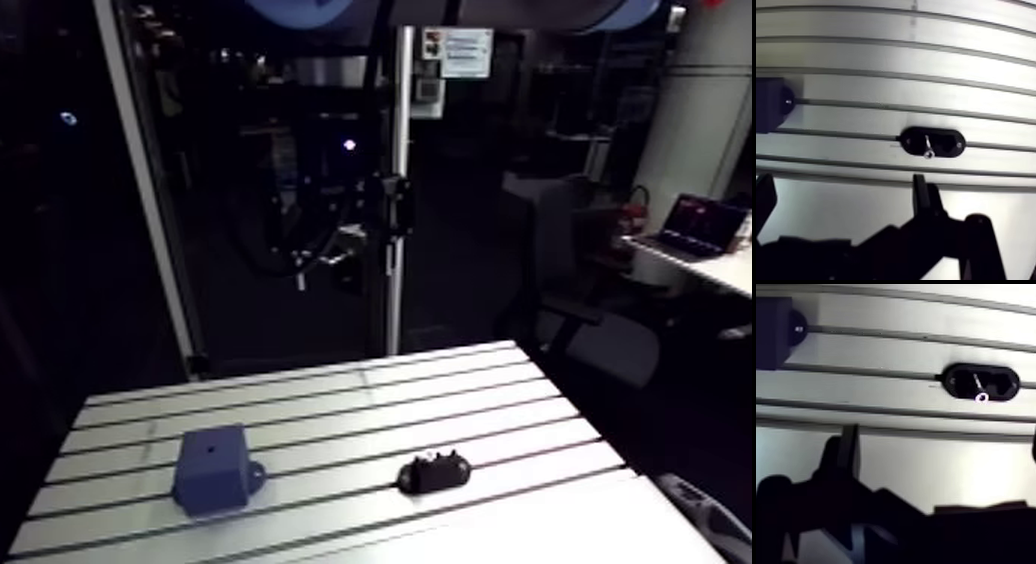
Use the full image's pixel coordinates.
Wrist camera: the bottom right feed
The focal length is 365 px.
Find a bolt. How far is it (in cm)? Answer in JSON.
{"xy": [977, 386], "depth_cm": 43.3}
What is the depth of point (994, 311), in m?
0.435
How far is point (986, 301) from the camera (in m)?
0.434
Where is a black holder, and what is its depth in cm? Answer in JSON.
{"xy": [1008, 385], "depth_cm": 43.5}
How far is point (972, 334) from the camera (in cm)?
44.4
